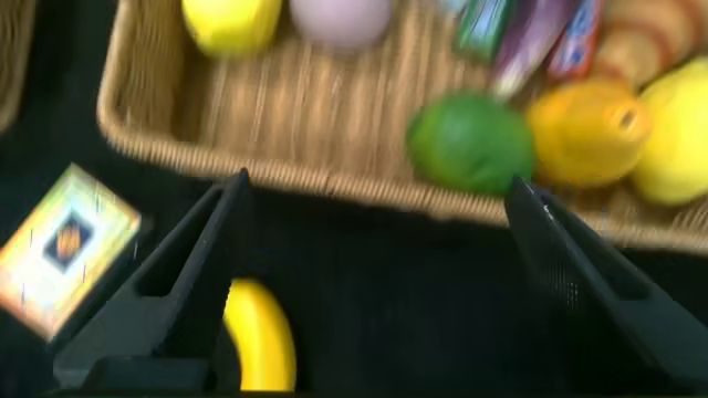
Out of the spot at pixel (210, 325) and the spot at pixel (523, 81), the one further from the camera is the spot at pixel (523, 81).
Of the spot at pixel (447, 55) and the spot at pixel (506, 187), the one with the larger depth is the spot at pixel (447, 55).
The camera depth at the spot at pixel (219, 75) is 26.5 cm.
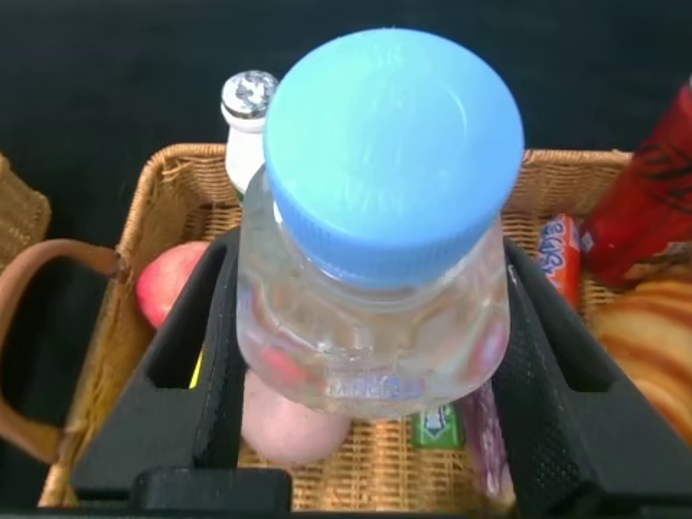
Out of the spot at pixel (650, 299) and the spot at pixel (600, 108), the one further from the camera is the spot at pixel (600, 108).
Of the spot at pixel (152, 225) and the spot at pixel (616, 397), the one with the larger depth is the spot at pixel (152, 225).
The camera depth at the spot at pixel (55, 430) is 23.5 cm.
